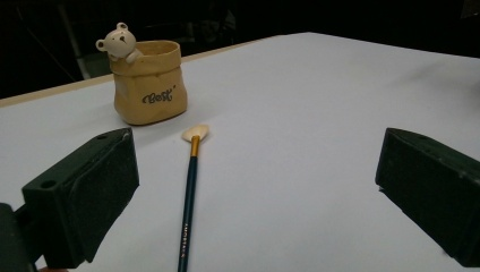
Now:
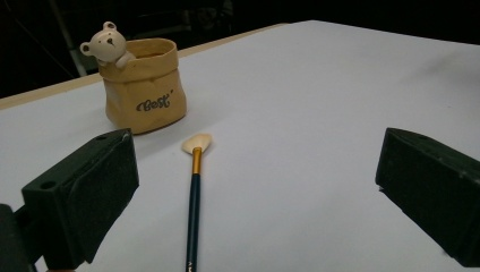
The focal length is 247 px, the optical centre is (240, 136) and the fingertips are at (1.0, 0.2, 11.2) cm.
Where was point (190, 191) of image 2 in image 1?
[187, 173]
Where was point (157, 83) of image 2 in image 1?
[162, 78]
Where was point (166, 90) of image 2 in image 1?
[170, 85]
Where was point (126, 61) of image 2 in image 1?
[135, 57]
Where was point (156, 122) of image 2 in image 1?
[160, 114]
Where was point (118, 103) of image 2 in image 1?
[126, 95]
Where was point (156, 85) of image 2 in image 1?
[161, 80]
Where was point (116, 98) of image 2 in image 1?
[124, 90]
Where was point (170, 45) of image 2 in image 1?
[174, 46]
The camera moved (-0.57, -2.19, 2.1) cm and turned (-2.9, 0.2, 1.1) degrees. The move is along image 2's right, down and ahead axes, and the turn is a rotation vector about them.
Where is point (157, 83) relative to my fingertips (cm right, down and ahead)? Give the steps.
Match in image 1: (162, 78)
Lens distortion: small
Corrected for the turn = (162, 78) rotated by (2.9, -0.2, -1.1) degrees = (159, 66)
Disparity in y = 66 - 83 = -17 px
Pixels from centre = 66 - 136 = -70 px
Depth = (focal length × move down - pixels from centre × move ahead) / disparity = (247 × (-2.19) - (-70) × 2.1) / (-17) = (-540.93 - (-147)) / (-17) = -393.93 / (-17) = 23.2 cm
Right of the camera = (x - centre x) × depth / focal length = (157 - 240) × 23.2 / 247 = -7.8 cm
Down from the camera = (y - centre y) × depth / focal length = (83 - 136) × 23.2 / 247 = -5.0 cm
From the fingertips = (right, down, depth) - fingertips = (-7.8, -5.0, 23.2) - (1.0, 0.2, 11.2) = (-8.8, -5.2, 12.0) cm
If I closed now, would that point be between the fingertips? no
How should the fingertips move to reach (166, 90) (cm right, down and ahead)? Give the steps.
Match in image 1: (170, 85)
Lens distortion: small
Corrected for the turn = (170, 85) rotated by (2.9, -0.2, -1.1) degrees = (167, 73)
Disparity in y = 73 - 90 = -17 px
Pixels from centre = 73 - 136 = -63 px
Depth = (focal length × move down - pixels from centre × move ahead) / disparity = (247 × (-2.19) - (-63) × 2.1) / (-17) = (-540.93 - (-132.3)) / (-17) = -408.63 / (-17) = 24.0 cm
Right of the camera = (x - centre x) × depth / focal length = (166 - 240) × 24.0 / 247 = -7.2 cm
Down from the camera = (y - centre y) × depth / focal length = (90 - 136) × 24.0 / 247 = -4.5 cm
From the fingertips = (right, down, depth) - fingertips = (-7.2, -4.5, 24.0) - (1.0, 0.2, 11.2) = (-8.2, -4.7, 12.8) cm
If I closed now, would that point be between the fingertips? no
